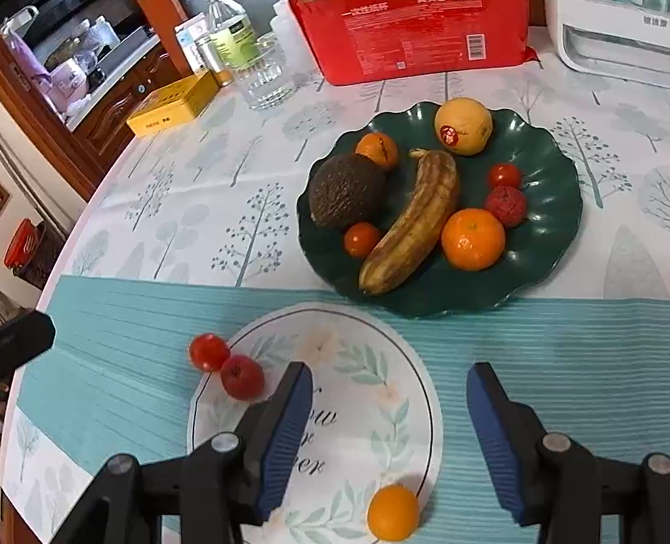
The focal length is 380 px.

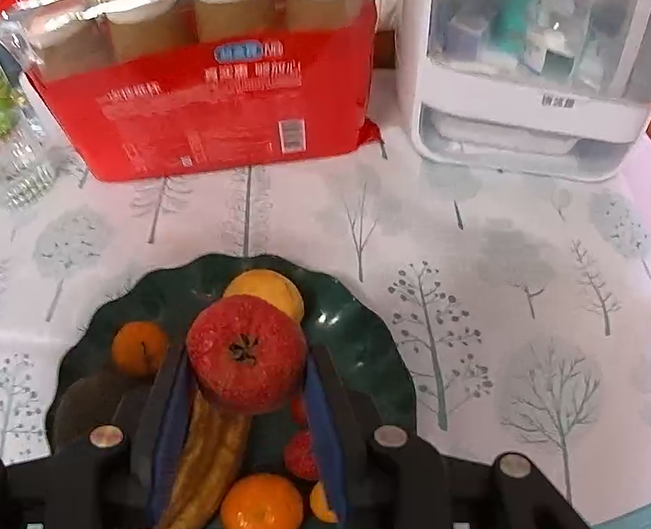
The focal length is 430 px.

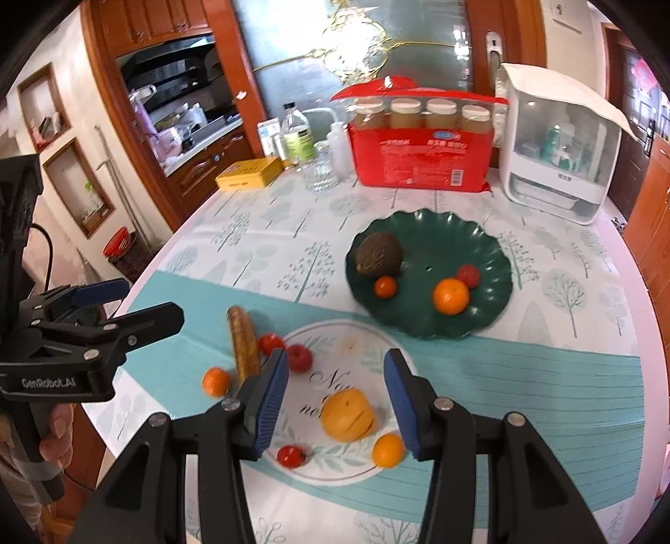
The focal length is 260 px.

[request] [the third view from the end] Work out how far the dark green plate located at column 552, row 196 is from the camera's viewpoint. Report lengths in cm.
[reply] 25.6
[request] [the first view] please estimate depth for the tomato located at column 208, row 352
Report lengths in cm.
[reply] 27.9
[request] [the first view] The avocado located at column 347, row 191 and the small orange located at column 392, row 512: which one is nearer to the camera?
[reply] small orange
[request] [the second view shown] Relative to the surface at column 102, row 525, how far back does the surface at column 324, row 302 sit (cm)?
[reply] 23.5
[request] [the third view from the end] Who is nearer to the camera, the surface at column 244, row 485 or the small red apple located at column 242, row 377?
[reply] surface at column 244, row 485
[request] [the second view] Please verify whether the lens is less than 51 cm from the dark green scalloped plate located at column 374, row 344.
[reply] Yes.
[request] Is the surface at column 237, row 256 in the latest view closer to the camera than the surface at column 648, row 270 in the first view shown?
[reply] No.
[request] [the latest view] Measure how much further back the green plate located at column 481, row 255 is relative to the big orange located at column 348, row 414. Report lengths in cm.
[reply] 12.8
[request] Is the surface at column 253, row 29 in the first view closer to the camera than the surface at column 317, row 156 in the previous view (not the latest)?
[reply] No.
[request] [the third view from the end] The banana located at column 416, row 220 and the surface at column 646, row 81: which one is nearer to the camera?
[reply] banana located at column 416, row 220
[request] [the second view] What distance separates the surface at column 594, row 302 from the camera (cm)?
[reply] 31.0
